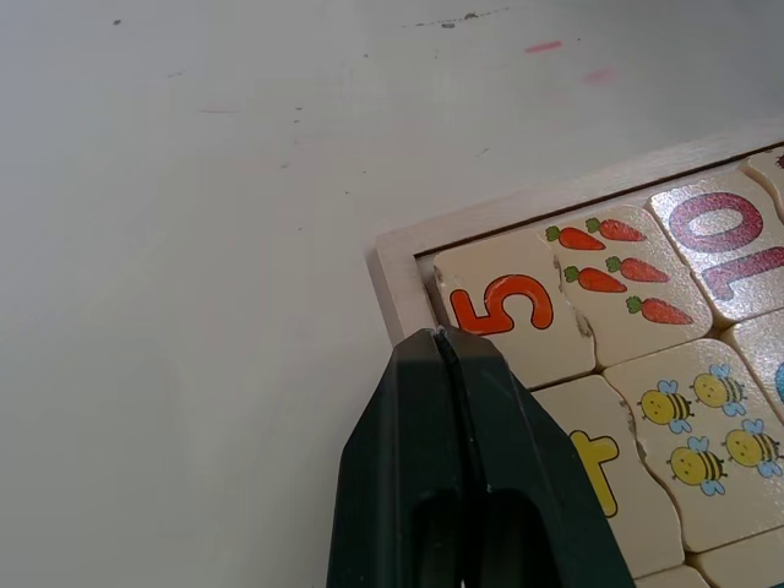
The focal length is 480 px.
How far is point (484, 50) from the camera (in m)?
0.15
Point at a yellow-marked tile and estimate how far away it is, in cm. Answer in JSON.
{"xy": [723, 226], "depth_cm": 11.1}
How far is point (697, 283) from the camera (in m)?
0.11
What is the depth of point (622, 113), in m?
0.14
